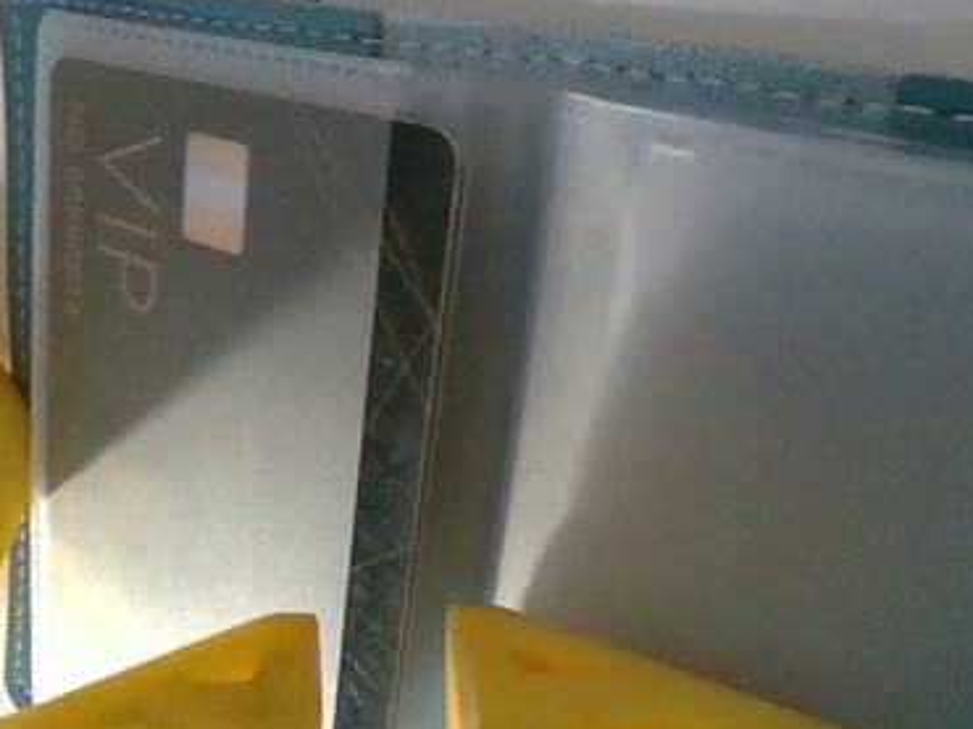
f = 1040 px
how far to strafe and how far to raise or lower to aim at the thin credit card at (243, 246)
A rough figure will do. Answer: left: 14 millimetres / up: 29 millimetres
